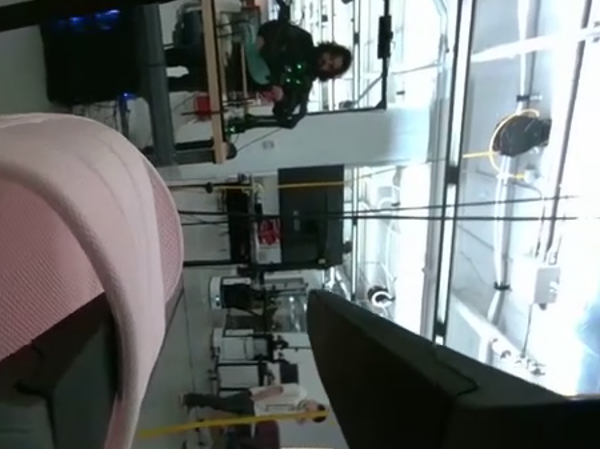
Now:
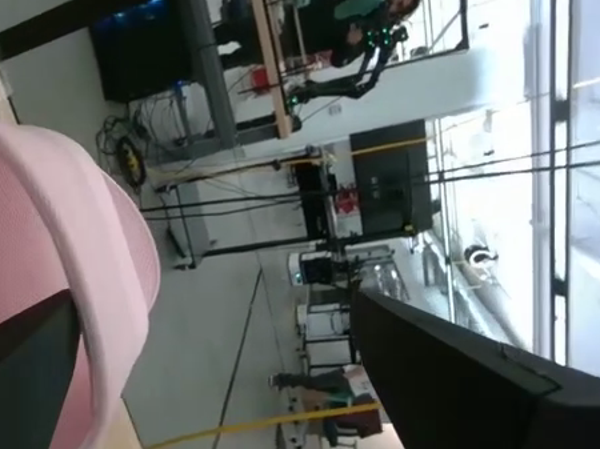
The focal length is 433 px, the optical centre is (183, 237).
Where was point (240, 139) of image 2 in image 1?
[178, 158]
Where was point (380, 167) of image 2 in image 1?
[302, 202]
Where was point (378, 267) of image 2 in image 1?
[291, 298]
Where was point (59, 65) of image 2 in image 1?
[4, 57]
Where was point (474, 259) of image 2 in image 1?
[375, 298]
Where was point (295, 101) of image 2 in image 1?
[233, 131]
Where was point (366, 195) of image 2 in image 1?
[287, 226]
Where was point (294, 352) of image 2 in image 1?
[205, 373]
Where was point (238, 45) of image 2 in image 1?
[185, 71]
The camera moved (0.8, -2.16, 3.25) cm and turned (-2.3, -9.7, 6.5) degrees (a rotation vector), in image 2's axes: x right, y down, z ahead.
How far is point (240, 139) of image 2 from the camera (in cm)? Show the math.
Match in image 1: (178, 158)
Lens distortion: small
Corrected for the turn = (178, 158) rotated by (2.3, 9.7, -6.5) degrees = (242, 136)
Parallax in y = 136 - 139 = -3 px, too small to triangulate
Depth: about 243.7 cm
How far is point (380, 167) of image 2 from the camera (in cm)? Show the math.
Match in image 1: (302, 202)
Lens distortion: small
Corrected for the turn = (302, 202) rotated by (2.3, 9.7, -6.5) degrees = (380, 163)
Parallax in y = 163 - 167 = -4 px, too small to triangulate
Depth: about 219.9 cm
